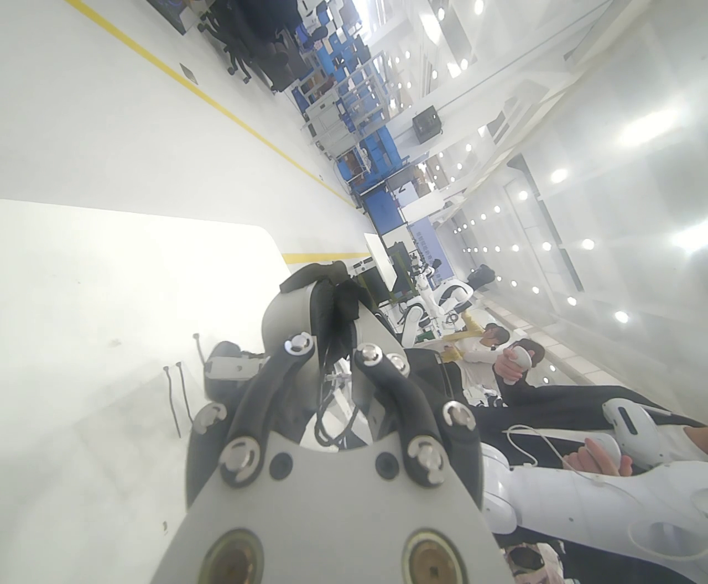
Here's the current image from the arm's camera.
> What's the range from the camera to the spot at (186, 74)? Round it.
198 centimetres
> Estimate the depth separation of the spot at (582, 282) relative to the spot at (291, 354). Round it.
501 centimetres
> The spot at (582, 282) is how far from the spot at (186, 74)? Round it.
715 centimetres
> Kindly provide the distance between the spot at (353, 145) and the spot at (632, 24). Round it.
416 centimetres
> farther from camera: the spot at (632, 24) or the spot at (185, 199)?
The spot at (632, 24)
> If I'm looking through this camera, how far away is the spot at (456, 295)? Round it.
239 centimetres
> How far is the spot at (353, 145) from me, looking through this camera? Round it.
528 centimetres
